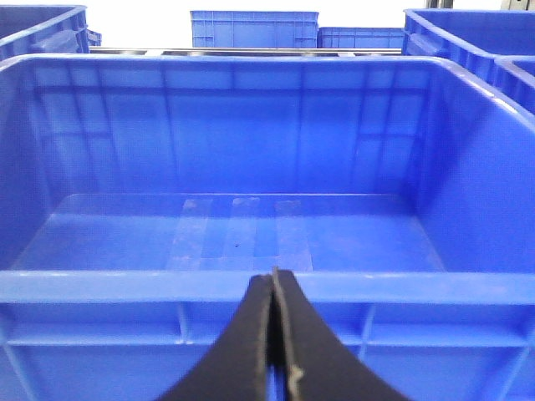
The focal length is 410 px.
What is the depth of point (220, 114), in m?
0.435
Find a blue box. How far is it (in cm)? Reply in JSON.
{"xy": [331, 38], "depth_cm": 175.9}
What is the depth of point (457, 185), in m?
0.365
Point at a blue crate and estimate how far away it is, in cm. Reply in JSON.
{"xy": [216, 28], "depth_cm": 142.1}
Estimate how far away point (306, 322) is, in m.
0.086
